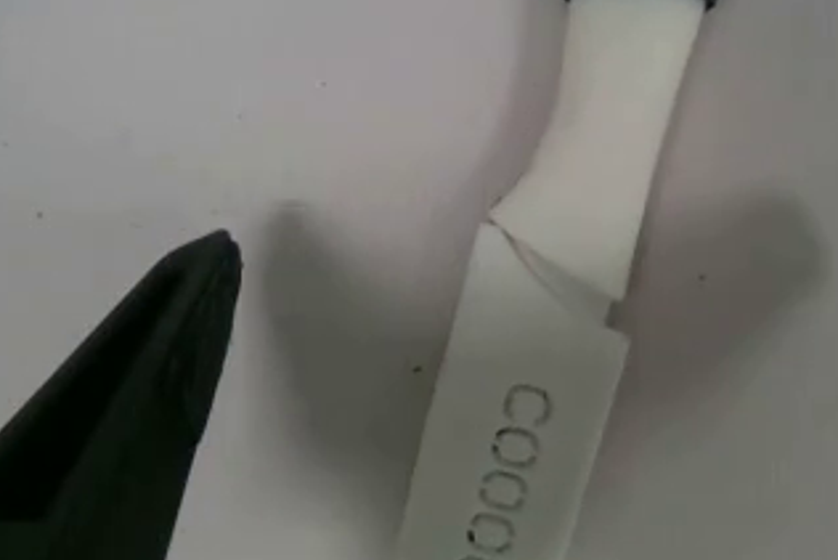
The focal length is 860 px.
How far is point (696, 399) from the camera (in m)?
0.131
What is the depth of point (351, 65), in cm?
12.4
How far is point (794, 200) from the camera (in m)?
0.128
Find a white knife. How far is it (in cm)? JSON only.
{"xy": [566, 402], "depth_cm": 12.8}
